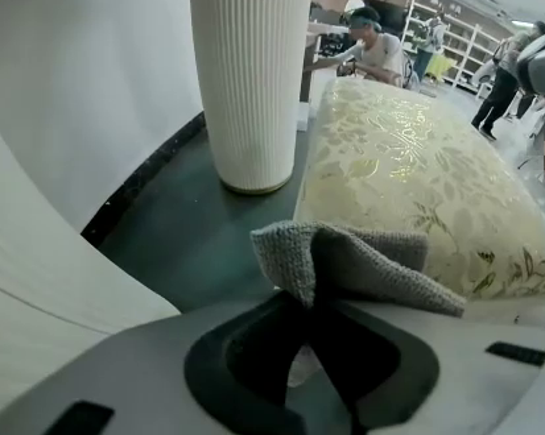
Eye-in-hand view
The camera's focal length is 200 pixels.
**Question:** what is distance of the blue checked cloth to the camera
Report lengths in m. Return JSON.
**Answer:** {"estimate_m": null}

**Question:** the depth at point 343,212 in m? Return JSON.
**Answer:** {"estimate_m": 0.115}

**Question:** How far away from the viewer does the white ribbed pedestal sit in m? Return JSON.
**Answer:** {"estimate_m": 0.333}

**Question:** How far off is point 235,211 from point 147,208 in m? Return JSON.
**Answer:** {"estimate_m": 0.314}

